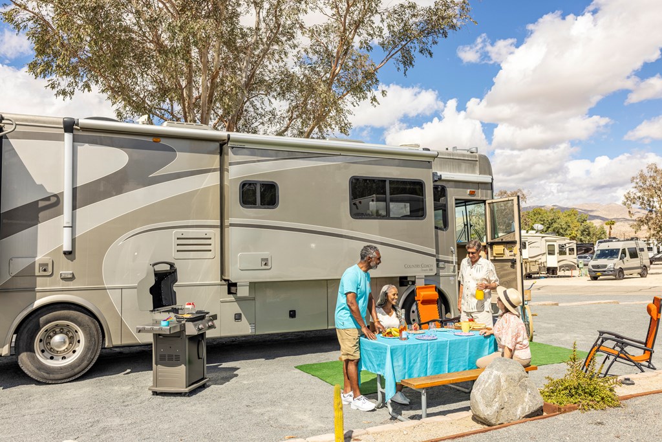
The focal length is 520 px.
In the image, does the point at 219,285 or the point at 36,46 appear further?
the point at 36,46

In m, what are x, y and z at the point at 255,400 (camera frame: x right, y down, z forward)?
(-0.82, 1.95, 5.69)

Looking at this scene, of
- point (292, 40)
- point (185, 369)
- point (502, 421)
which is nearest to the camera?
point (502, 421)

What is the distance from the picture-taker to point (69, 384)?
642 cm

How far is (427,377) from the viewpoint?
498 cm

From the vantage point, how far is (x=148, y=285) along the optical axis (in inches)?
271

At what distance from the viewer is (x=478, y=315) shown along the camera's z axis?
6812mm

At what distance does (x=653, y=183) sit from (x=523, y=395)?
4591 centimetres

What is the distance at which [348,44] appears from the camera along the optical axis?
16.1 metres

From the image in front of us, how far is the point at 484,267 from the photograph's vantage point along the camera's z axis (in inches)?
266

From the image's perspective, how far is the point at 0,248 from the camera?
6.23m

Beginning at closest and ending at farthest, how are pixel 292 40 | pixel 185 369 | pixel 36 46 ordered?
pixel 185 369 → pixel 36 46 → pixel 292 40

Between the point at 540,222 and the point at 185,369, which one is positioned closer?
the point at 185,369

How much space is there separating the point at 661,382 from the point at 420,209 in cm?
404

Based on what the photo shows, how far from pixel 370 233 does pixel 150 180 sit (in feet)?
10.9

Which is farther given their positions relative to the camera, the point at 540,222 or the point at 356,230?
the point at 540,222

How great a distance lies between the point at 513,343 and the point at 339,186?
3682mm

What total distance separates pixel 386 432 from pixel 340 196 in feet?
13.7

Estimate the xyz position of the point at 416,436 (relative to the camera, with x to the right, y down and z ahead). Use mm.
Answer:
(699, 1771, 4309)

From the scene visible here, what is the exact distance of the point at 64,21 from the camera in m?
12.8

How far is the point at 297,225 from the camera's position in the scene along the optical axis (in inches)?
300

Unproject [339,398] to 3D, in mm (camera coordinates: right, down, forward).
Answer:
(64, 1296, 3818)

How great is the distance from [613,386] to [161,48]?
13125mm
